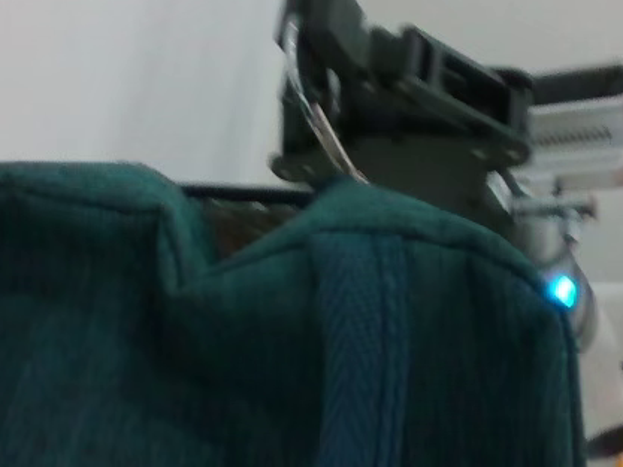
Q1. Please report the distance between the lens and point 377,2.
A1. 157.0 cm.

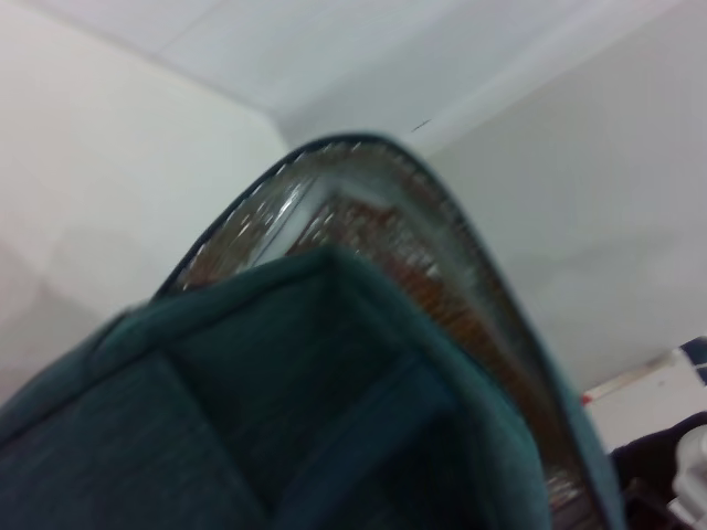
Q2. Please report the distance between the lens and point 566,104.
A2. 143.9 cm.

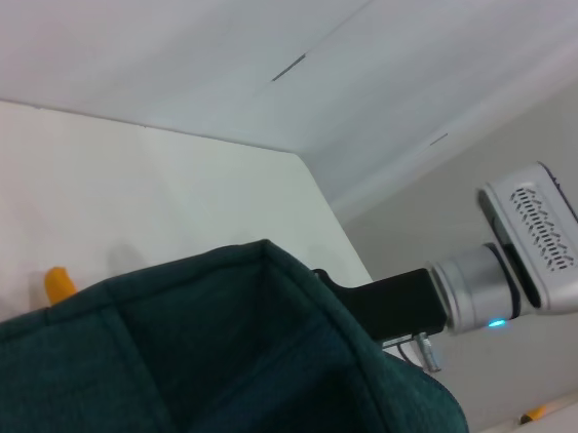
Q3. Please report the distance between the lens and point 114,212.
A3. 48.4 cm.

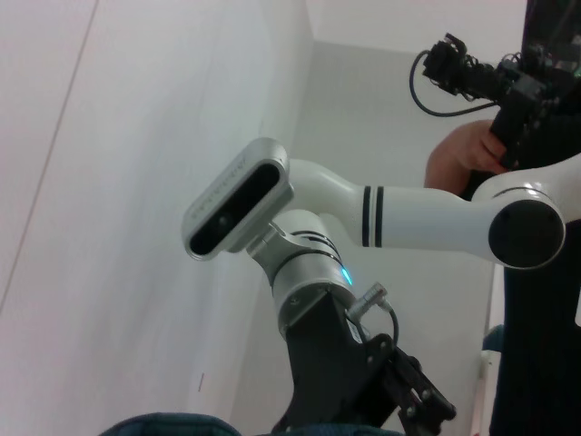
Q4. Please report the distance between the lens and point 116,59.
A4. 69.7 cm.

